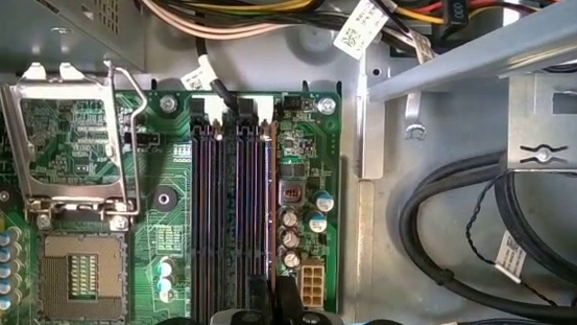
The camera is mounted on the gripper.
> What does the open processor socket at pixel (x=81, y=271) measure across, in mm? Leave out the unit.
40
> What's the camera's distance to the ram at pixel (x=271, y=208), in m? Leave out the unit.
0.178
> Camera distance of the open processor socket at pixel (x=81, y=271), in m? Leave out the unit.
0.190
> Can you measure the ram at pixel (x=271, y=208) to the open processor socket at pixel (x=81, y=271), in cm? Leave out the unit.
9.3
